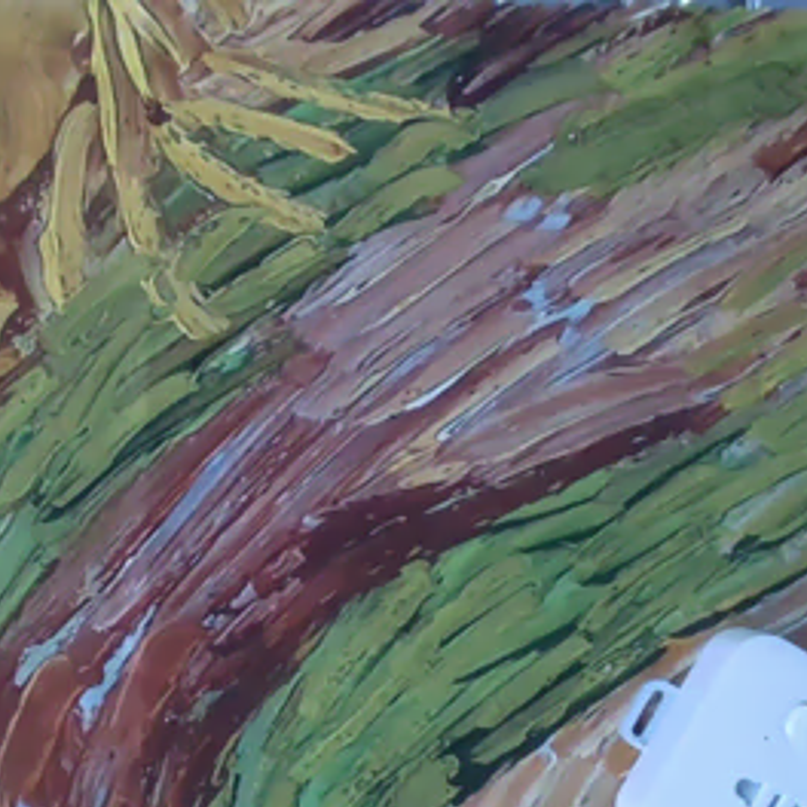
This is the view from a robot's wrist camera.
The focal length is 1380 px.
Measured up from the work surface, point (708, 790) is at 2.8 cm.
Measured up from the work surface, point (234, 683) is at 0.0 cm.
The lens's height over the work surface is 41.6 cm.
